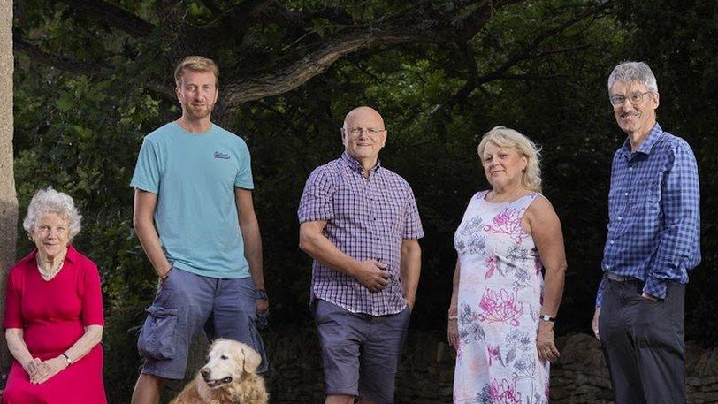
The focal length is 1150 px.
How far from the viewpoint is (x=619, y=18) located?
1112cm

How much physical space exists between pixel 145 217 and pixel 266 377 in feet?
31.3

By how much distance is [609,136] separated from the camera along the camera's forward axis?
13519 mm

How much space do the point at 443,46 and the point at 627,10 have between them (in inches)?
105

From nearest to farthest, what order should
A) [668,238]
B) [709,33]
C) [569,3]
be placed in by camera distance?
[668,238] → [709,33] → [569,3]

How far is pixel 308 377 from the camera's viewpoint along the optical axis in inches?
562

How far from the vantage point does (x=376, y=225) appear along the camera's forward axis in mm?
6204

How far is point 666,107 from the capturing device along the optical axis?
9841 mm

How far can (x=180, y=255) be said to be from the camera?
19.1 ft

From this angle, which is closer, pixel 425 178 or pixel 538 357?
pixel 538 357

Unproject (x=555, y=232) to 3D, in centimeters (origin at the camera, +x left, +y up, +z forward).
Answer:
(-98, -15, 573)

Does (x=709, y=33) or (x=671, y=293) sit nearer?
(x=671, y=293)

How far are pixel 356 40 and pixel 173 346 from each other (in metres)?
5.55

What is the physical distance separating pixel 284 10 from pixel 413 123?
365 centimetres

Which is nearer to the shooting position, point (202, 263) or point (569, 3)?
point (202, 263)

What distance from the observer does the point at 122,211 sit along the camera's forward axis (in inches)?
431

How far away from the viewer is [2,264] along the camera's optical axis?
610 cm

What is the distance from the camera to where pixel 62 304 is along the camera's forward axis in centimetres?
573

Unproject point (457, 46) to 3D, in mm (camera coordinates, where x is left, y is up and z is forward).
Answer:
(-1111, 1754, 12991)

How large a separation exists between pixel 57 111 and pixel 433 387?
5.21 meters

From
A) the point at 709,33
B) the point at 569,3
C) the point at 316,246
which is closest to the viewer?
the point at 316,246

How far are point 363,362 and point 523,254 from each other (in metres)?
1.12

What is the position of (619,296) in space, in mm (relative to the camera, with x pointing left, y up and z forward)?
(-1194, -434, 5285)
